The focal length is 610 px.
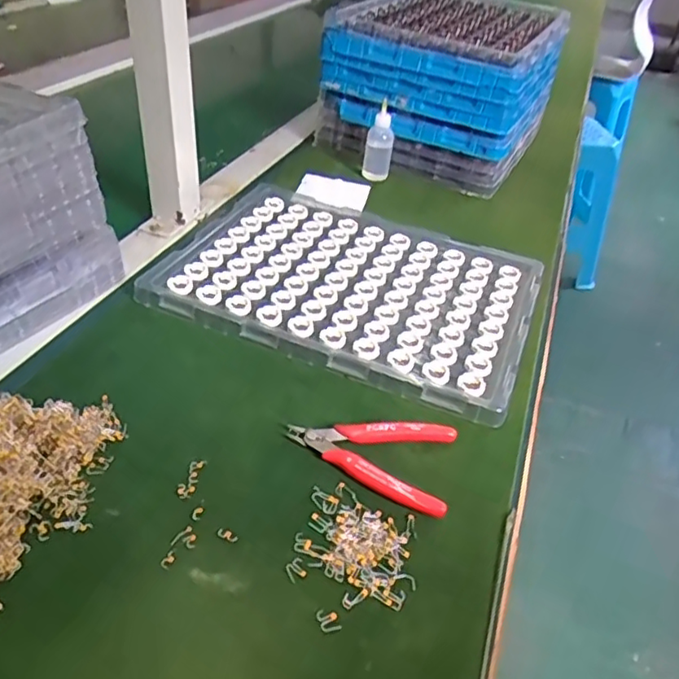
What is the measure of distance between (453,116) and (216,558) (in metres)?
0.627

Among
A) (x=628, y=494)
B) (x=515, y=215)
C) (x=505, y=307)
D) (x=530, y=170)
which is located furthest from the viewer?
(x=628, y=494)

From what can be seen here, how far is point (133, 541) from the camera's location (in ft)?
1.233

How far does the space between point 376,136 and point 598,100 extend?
73.12 inches

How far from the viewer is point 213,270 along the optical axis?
0.594 metres

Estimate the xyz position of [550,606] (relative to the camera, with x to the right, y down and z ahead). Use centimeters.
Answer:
(38.7, 49.0, 111.0)

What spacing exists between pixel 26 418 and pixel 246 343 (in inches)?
7.19

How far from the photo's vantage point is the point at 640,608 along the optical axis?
3.807 feet

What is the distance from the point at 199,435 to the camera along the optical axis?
44.6 cm

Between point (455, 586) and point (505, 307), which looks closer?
point (455, 586)

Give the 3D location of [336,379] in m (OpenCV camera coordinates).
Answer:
(-0.002, 0.034, 0.507)

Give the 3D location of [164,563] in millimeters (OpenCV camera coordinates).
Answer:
(-106, 136, 367)

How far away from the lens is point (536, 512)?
126.1 cm

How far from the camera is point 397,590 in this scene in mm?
369

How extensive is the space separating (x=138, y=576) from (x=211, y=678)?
0.075m

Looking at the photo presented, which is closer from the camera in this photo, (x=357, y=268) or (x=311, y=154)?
(x=357, y=268)

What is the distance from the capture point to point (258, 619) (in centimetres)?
34.5

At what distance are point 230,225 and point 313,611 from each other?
434 mm

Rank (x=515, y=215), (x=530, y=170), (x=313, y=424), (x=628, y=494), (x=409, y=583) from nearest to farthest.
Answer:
(x=409, y=583) → (x=313, y=424) → (x=515, y=215) → (x=530, y=170) → (x=628, y=494)

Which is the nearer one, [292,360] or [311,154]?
[292,360]

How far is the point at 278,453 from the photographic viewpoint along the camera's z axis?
0.443 meters

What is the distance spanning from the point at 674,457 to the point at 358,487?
132.5cm

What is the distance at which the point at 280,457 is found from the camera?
440 millimetres
